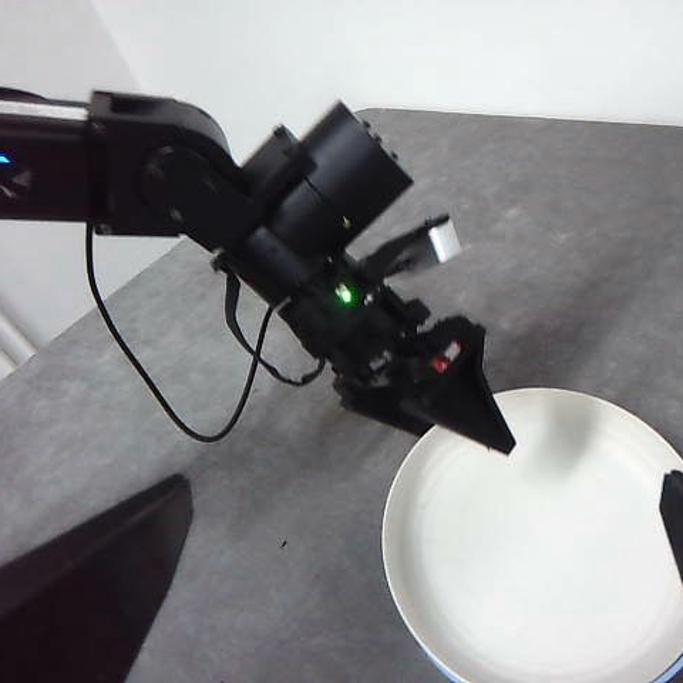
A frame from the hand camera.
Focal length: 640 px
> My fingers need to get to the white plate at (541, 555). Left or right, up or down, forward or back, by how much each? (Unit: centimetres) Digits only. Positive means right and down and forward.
7.5, 21.1, 23.5
